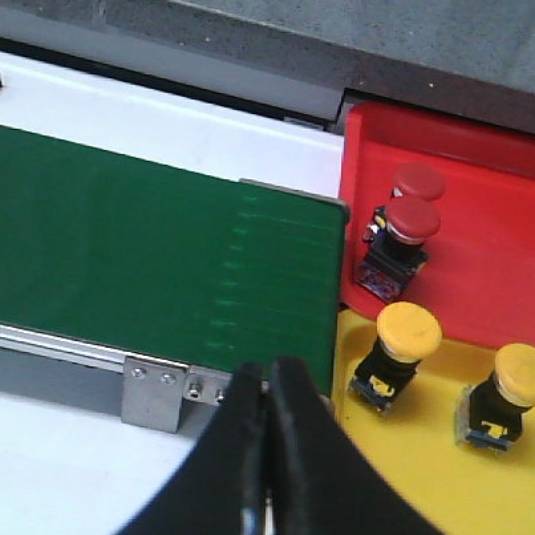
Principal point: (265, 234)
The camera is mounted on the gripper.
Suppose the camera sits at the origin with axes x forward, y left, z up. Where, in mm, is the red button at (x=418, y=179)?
466, -109, 39

